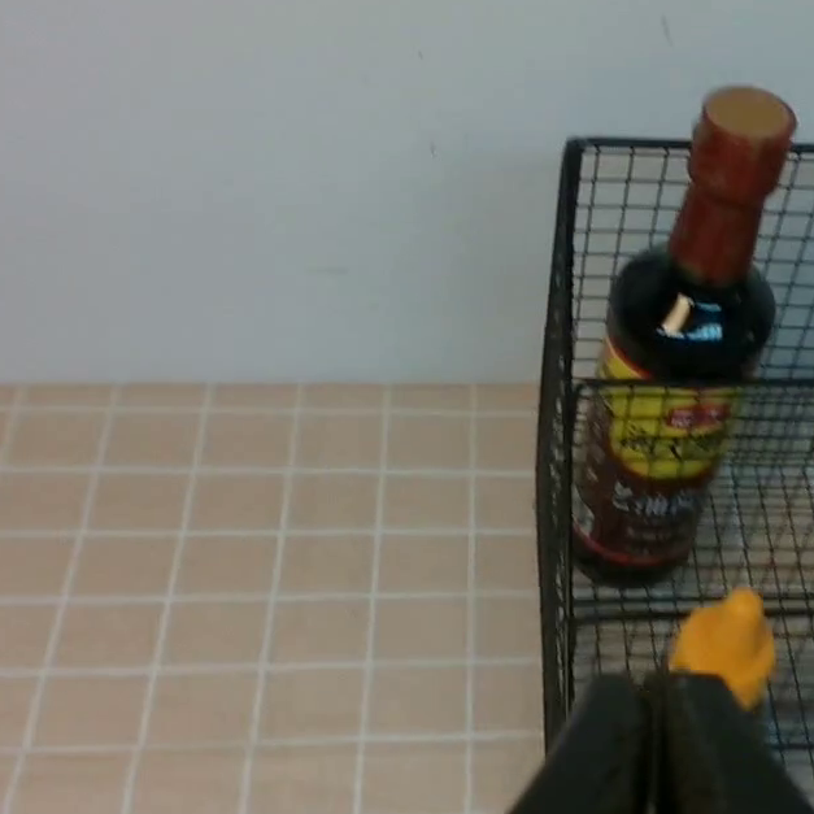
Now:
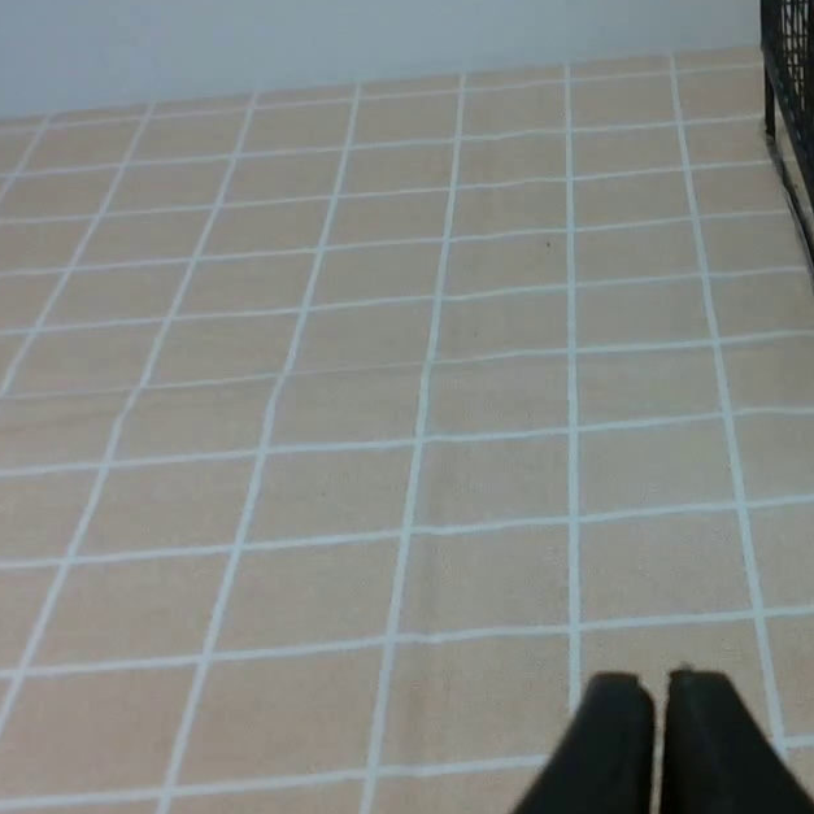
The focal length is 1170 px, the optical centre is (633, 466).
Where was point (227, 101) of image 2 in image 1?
[90, 393]
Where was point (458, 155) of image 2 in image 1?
[288, 491]
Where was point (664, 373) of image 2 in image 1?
[427, 768]
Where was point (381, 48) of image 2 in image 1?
[228, 360]
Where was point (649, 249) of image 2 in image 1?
[431, 627]
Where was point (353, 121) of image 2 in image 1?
[201, 435]
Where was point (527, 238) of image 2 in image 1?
[338, 603]
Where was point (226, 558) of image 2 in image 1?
out of view
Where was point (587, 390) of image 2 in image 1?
[369, 782]
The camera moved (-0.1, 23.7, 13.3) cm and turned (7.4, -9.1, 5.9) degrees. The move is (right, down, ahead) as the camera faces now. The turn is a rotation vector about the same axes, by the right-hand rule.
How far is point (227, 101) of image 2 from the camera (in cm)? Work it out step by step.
In image 1: (90, 393)
Lens distortion: small
With the camera's turn undone = (90, 393) rotated by (-7.4, 9.1, -5.9) degrees = (304, 588)
Parallax in y = 588 − 101 = 487 px
Pixels from centre = 588 − 466 = 122 px
Depth = (focal length × move down − pixels from centre × move ahead) / parallax = (1170 × 23.7 − 122 × 13.3) / 487 = (27729 − 1622.6) / 487 = 26106.4 / 487 = 53.6 cm
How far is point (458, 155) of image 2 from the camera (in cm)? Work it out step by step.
In image 1: (288, 491)
Lens distortion: small
With the camera's turn undone = (288, 491) rotated by (-7.4, 9.1, -5.9) degrees = (491, 666)
Parallax in y = 666 − 155 = 511 px
Pixels from centre = 666 − 466 = 200 px
Depth = (focal length × move down − pixels from centre × move ahead) / parallax = (1170 × 23.7 − 200 × 13.3) / 511 = (27729 − 2660) / 511 = 25069 / 511 = 49.1 cm
